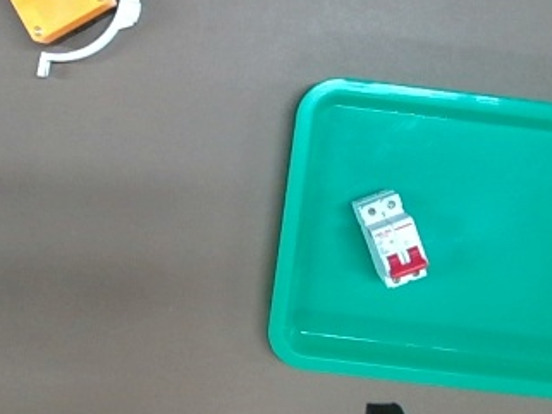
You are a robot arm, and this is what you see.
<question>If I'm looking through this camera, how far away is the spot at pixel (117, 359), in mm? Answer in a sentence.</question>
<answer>The distance between the lens and the spot at pixel (117, 359) is 624 millimetres.</answer>
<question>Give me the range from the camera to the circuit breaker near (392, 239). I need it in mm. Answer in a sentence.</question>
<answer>Relative to the camera, the circuit breaker near (392, 239) sits at a depth of 560 millimetres.</answer>
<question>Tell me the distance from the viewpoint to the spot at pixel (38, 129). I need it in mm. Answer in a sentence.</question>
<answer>The scene depth at the spot at pixel (38, 129) is 579 millimetres.</answer>
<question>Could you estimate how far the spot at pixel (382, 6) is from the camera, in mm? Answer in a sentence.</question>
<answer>The scene depth at the spot at pixel (382, 6) is 583 millimetres.</answer>
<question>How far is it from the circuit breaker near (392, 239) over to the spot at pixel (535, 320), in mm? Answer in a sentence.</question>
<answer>A straight line from the circuit breaker near (392, 239) to the spot at pixel (535, 320) would be 184 millimetres long.</answer>
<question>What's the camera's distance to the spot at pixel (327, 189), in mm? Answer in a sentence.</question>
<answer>Looking through the camera, the spot at pixel (327, 189) is about 609 millimetres away.</answer>
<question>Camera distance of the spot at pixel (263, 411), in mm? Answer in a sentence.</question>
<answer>The photo places the spot at pixel (263, 411) at a depth of 644 millimetres.</answer>
